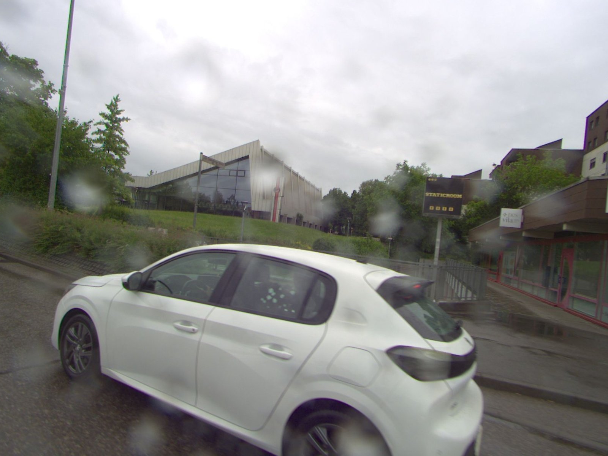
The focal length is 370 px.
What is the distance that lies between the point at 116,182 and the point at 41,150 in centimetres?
1530

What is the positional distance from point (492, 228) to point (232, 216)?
130 ft

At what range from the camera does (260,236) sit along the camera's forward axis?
4080cm

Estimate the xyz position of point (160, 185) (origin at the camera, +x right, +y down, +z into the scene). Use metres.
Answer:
(-27.05, -7.71, 69.44)

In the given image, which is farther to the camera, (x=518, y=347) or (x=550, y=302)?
(x=550, y=302)

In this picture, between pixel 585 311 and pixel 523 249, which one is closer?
pixel 585 311

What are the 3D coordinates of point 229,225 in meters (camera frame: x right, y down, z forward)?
(-10.24, -0.25, 50.75)

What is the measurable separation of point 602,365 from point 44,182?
1740cm

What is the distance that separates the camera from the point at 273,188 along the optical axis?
195 feet

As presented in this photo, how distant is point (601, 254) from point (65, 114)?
784 inches

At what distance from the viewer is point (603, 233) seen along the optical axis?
1199 cm

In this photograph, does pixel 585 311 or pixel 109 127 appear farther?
pixel 109 127

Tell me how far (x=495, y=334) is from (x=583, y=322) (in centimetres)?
610

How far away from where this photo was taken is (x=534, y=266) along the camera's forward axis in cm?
1978

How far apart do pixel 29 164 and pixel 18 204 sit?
1.50 meters

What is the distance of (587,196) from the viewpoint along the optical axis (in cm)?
1075

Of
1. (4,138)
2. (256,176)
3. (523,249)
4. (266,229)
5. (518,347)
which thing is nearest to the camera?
(518,347)

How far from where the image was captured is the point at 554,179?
3684 centimetres

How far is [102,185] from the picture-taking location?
28.6m

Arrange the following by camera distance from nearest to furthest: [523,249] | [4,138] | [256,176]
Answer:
1. [4,138]
2. [523,249]
3. [256,176]

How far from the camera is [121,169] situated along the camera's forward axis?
100 ft

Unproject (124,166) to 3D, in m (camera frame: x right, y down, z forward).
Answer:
(-15.95, -5.28, 32.60)

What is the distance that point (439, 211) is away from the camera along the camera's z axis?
1079 centimetres
